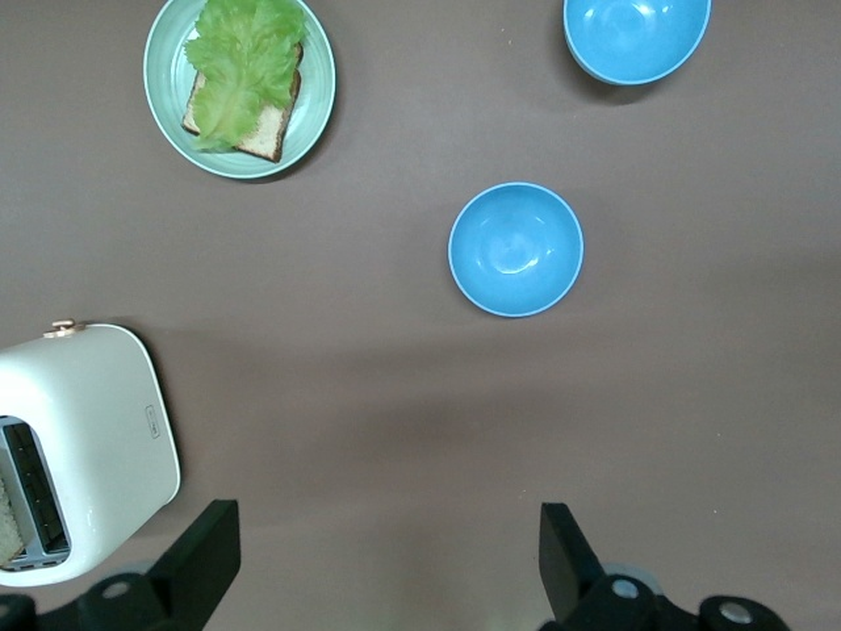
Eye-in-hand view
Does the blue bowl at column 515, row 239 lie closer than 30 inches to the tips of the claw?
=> Yes.
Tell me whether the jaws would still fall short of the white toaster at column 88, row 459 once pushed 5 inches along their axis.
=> Yes.
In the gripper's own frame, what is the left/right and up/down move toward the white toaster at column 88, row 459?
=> Left by 29.8 centimeters; down by 9.1 centimeters.
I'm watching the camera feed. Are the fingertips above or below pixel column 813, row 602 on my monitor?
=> Above.
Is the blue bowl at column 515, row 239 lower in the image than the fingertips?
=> No.
